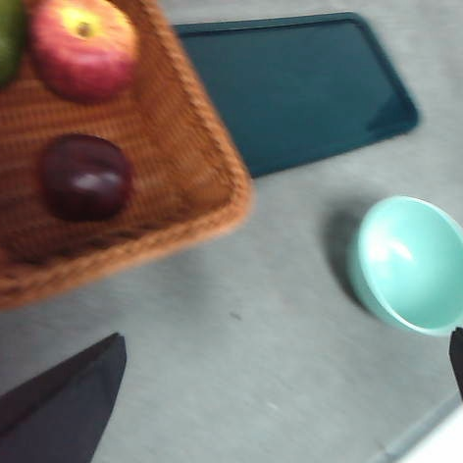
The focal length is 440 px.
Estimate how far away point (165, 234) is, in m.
0.29
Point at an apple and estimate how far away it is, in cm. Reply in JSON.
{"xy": [82, 39], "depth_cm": 30.3}
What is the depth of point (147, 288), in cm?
33.5
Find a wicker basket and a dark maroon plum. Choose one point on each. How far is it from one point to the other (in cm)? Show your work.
Wicker basket: at (30, 255), depth ≈ 30.3 cm
Dark maroon plum: at (84, 172), depth ≈ 28.0 cm
Offset in the image plane ≈ 7.1 cm
Depth offset = 30.3 - 28.0 = 2.3 cm
Distance = √(offset in the image plane² + depth offset²) = √(7.1² + 2.3²) = 7.5 cm
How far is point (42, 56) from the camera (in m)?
0.30
